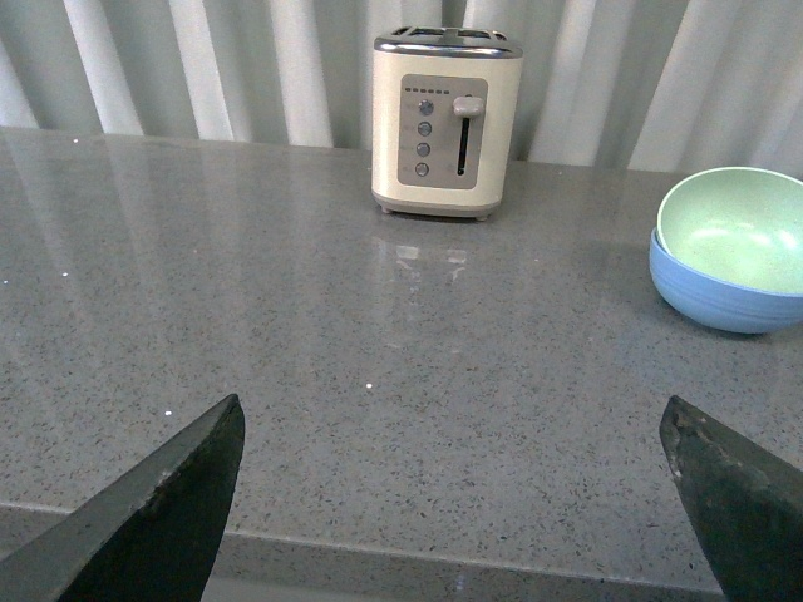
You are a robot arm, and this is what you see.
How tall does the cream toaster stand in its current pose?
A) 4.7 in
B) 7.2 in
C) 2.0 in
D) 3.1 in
B
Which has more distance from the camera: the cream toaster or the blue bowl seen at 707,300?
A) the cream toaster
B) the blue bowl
A
